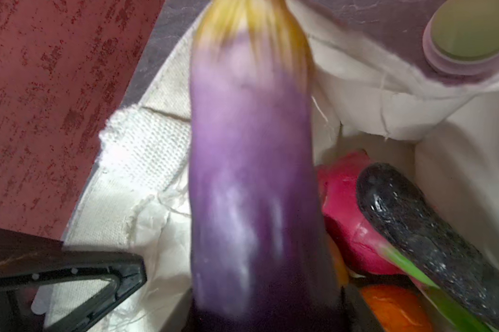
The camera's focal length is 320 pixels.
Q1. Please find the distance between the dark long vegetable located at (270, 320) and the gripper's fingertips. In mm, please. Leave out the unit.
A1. 25

